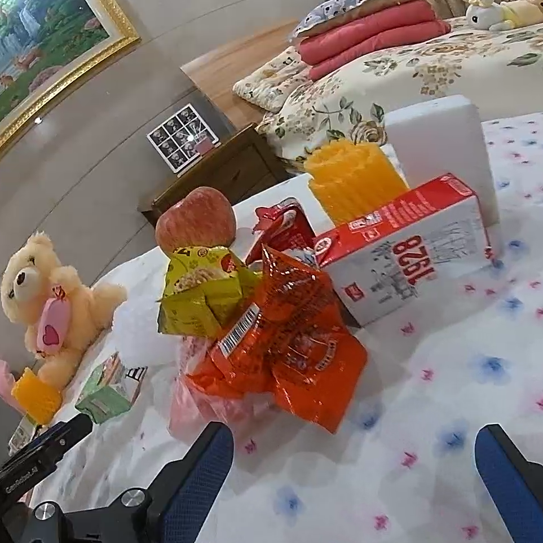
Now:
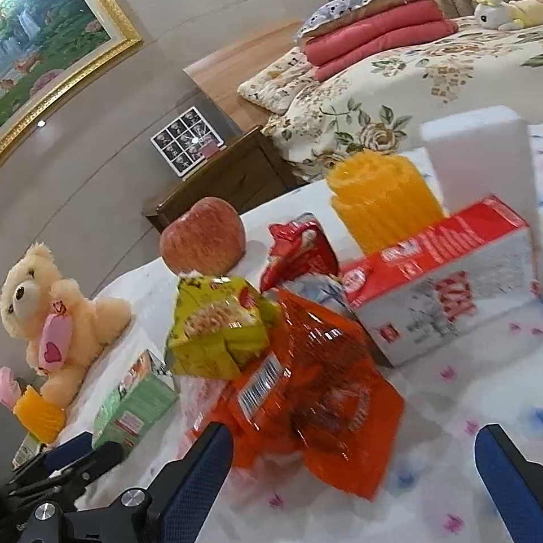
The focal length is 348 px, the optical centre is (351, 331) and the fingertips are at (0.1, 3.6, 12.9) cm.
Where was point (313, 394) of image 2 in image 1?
[285, 337]
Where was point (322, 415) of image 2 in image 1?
[292, 356]
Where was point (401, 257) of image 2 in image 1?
[364, 226]
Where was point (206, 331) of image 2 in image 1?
[191, 290]
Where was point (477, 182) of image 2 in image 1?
[436, 163]
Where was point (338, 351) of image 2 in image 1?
[308, 294]
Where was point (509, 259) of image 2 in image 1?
[460, 225]
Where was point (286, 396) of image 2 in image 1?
[261, 330]
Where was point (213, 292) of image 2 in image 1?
[199, 259]
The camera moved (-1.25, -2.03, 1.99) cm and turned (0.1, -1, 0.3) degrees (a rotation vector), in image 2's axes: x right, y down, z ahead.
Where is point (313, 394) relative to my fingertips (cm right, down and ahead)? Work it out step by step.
In image 1: (285, 337)
Lens distortion: small
With the camera's turn undone = (285, 337) rotated by (-0.1, 1, -0.3) degrees = (291, 338)
Shift in y = 338 − 394 = -56 px
Pixels from centre = 338 − 331 = 7 px
Depth = (focal length × move down − pixels from centre × move ahead) / shift = (348 × (-2.03) − 7 × 1.99) / (-56) = (-706.44 − 13.93) / (-56) = -720.37 / (-56) = 12.9 cm
Right of the camera = (x − centre x) × depth / focal length = (313 − 351) × 12.9 / 348 = -1.4 cm
Down from the camera = (y − centre y) × depth / focal length = (394 − 331) × 12.9 / 348 = 2.3 cm
From the fingertips = (right, down, depth) − fingertips = (-1.4, 2.3, 12.9) − (0.1, 3.6, 12.9) = (-1.5, -1.3, 0.0) cm
Between the fingers? maybe
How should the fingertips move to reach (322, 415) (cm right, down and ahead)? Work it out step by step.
In image 1: (292, 356)
Lens distortion: small
With the camera's turn undone = (292, 356) rotated by (-0.1, 1, -0.3) degrees = (298, 357)
Shift in y = 357 − 415 = -58 px
Pixels from centre = 357 − 331 = 26 px
Depth = (focal length × move down − pixels from centre × move ahead) / shift = (348 × (-2.03) − 26 × 1.99) / (-58) = (-706.44 − 51.74) / (-58) = -758.18 / (-58) = 13.1 cm
Right of the camera = (x − centre x) × depth / focal length = (322 − 351) × 13.1 / 348 = -1.1 cm
Down from the camera = (y − centre y) × depth / focal length = (415 − 331) × 13.1 / 348 = 3.2 cm
From the fingertips = (right, down, depth) − fingertips = (-1.1, 3.2, 13.1) − (0.1, 3.6, 12.9) = (-1.2, -0.4, 0.2) cm
Between the fingers? yes
